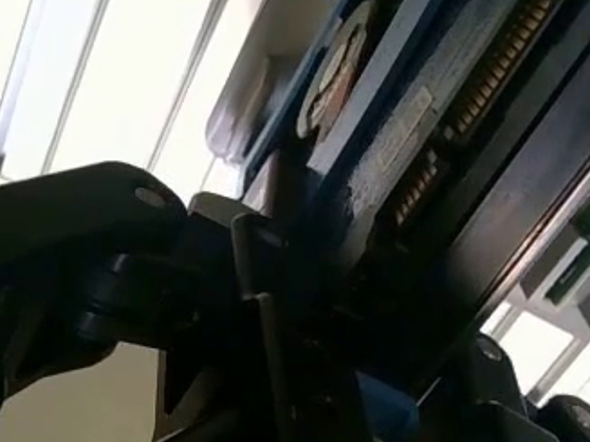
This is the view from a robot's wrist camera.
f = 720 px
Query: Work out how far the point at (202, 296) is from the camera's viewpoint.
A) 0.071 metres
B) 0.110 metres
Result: B)
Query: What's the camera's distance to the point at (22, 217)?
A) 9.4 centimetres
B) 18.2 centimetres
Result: A)
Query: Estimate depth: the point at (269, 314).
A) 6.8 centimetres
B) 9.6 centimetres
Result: B)
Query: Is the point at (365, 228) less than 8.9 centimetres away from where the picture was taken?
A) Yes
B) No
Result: B)
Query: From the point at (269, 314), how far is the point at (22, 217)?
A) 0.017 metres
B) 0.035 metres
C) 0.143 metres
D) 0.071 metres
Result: B)
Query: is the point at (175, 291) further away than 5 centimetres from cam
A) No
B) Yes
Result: B)
